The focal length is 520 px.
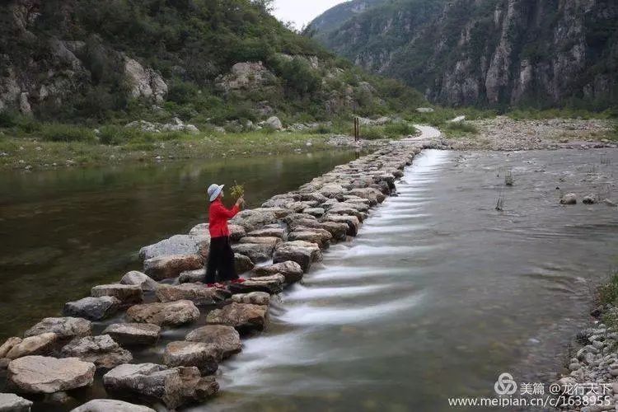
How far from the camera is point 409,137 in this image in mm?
32531

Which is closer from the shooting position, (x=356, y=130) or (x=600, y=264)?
(x=600, y=264)

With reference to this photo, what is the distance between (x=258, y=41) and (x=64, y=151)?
94.8 ft

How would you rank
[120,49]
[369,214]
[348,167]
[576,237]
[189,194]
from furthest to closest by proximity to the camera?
1. [120,49]
2. [348,167]
3. [189,194]
4. [369,214]
5. [576,237]

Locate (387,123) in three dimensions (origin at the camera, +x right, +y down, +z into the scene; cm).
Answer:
(627, -660, 4172)

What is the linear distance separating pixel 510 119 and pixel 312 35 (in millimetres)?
32350

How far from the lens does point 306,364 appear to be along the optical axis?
13.6 ft

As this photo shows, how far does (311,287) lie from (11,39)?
113 ft

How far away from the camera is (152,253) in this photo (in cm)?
719

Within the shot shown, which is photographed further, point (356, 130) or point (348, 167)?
point (356, 130)

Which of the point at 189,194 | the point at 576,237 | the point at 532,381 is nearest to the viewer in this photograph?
the point at 532,381

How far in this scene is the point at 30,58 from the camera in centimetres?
3297

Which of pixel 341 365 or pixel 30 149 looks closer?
pixel 341 365

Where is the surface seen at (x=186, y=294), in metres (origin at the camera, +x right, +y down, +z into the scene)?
(-1.33, 0.96, 5.67)

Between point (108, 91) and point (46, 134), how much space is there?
398 inches

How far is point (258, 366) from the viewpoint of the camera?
4191 millimetres

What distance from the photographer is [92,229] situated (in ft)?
31.4

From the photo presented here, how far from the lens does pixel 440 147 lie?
25031 millimetres

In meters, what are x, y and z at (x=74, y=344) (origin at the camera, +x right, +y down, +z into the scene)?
(-1.96, 1.16, 4.38)

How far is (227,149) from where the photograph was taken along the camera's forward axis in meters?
25.6

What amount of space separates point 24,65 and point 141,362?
34.1 metres

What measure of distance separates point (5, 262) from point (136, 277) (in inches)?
113

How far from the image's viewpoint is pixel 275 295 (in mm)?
5656
